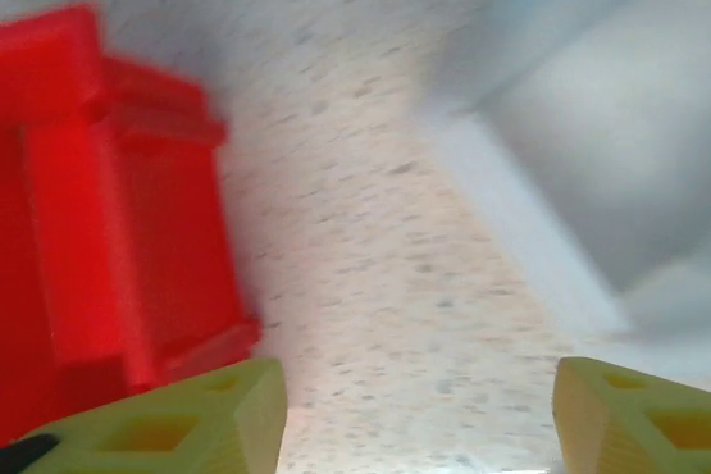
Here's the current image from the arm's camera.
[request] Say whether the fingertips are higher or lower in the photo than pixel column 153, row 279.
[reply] lower
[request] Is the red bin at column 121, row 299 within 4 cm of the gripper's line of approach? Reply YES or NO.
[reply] NO
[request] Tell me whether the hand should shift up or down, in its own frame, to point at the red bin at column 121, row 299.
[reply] down
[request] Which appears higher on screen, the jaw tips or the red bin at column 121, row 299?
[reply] the red bin at column 121, row 299
